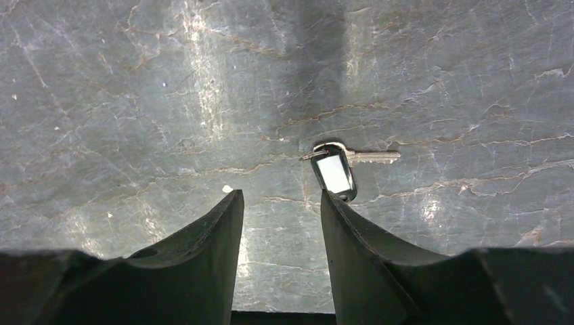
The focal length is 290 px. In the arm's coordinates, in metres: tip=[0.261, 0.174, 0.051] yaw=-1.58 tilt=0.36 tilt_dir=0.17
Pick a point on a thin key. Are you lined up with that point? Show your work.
Thin key: pixel (381, 157)
Spot straight below the gripper: (286, 157)
Gap right in the picture ≈ 0.059 m
Gap up in the picture ≈ 0.003 m
Picture right, in the arm's axes = (cos(yaw), sin(yaw)) = (cos(-1.58), sin(-1.58)) = (-0.009, -1.000)
Picture up, in the arm's axes = (-sin(yaw), cos(yaw)) = (1.000, -0.009)
Move = gap right * picture right + gap up * picture up = 0.059 * (-0.009, -1.000) + 0.003 * (1.000, -0.009) = (0.002, -0.059) m
New position = tip + move = (0.261, 0.174) + (0.002, -0.059) = (0.263, 0.115) m
Distance to move = sqrt(0.002^2 + (-0.059)^2) = 0.059 m
Lined up (within 0.02 m)? 0.059 >= 0.02, so no
